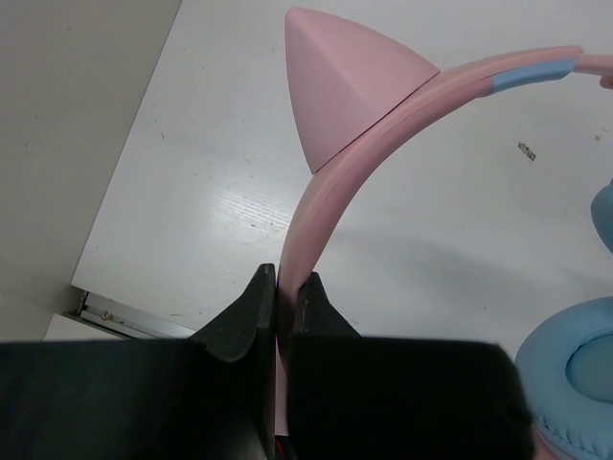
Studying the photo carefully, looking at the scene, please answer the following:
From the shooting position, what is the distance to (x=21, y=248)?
1.387 ft

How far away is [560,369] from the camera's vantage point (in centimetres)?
15.9

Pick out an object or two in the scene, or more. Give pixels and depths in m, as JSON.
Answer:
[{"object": "pink cat ear", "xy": [345, 86], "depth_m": 0.113}, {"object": "pink headband", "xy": [316, 220], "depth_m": 0.119}]

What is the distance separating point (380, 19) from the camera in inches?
21.40

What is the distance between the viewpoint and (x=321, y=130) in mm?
120

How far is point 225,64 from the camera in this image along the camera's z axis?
0.54 metres

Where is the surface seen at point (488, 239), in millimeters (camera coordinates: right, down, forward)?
(250, 8, 513)

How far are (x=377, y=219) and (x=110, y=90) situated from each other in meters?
0.39

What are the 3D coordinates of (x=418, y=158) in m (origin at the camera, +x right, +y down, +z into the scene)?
(0.156, -0.105, 0.524)

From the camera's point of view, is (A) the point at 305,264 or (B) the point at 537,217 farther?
(B) the point at 537,217

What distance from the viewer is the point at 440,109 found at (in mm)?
109

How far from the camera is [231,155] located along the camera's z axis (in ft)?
1.73

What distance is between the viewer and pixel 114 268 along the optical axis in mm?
518

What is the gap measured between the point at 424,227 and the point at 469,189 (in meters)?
0.08

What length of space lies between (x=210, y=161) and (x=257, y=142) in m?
0.07

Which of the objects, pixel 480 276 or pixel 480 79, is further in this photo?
pixel 480 276

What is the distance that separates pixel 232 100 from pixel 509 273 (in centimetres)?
45.4
